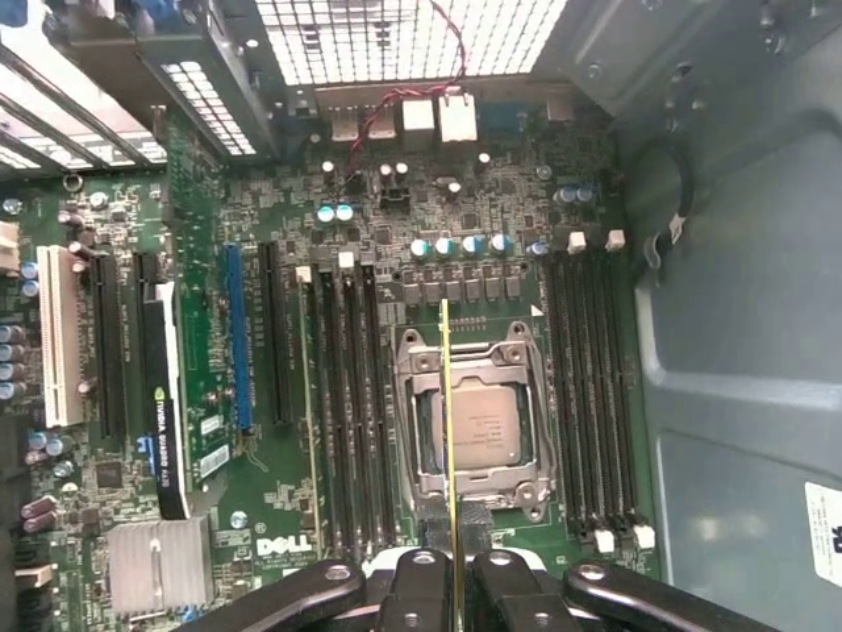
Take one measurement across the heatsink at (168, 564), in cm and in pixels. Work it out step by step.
Real size ≈ 4.6 cm
Opposite edges: (108, 571), (211, 560)
Size in pixels = √((211 − 108)² + (571 − 560)²) = 104 px
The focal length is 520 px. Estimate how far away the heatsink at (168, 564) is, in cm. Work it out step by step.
Depth = focal length × real size / size in pixels = 520 × 4.6 / 104 = 23.0 cm
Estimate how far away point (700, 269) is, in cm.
22.5
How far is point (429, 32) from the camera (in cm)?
20.1
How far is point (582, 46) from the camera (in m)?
0.209
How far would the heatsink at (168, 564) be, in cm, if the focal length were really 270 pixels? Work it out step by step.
Depth = focal length × real size / size in pixels = 270 × 4.6 / 104 = 11.9 cm
